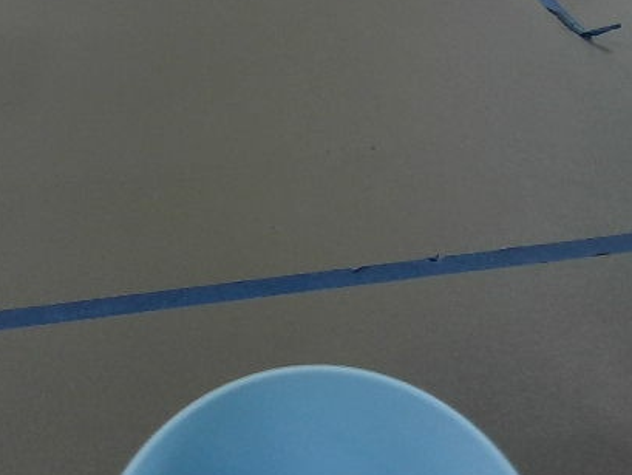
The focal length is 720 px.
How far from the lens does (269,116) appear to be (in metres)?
0.365

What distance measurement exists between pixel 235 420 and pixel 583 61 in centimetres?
32.2

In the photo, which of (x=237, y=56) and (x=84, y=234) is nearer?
(x=84, y=234)

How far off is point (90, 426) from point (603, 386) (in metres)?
0.169

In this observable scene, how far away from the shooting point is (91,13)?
0.457 meters

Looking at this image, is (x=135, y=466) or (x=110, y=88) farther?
(x=110, y=88)

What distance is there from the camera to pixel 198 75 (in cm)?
39.6

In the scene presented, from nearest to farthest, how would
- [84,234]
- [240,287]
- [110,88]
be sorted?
[240,287] → [84,234] → [110,88]

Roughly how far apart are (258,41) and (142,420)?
0.844ft

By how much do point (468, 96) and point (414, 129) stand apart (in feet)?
0.138

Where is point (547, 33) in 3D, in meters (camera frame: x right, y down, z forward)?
(0.137, -0.121, 0.424)

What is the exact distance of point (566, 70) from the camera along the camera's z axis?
392mm

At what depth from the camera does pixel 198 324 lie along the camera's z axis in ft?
0.876

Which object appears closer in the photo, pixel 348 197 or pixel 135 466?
pixel 135 466

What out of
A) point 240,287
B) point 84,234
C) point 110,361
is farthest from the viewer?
point 84,234

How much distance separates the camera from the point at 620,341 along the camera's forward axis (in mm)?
258

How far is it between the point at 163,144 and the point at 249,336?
5.10 inches

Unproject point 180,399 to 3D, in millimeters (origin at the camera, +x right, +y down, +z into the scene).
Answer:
(-46, 54, 244)

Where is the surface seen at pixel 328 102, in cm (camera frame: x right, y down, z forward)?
(0.6, -7.0, 37.2)

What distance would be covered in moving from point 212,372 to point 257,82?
0.624 feet

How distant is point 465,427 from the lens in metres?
0.160

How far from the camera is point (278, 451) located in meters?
0.169

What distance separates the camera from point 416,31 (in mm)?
429
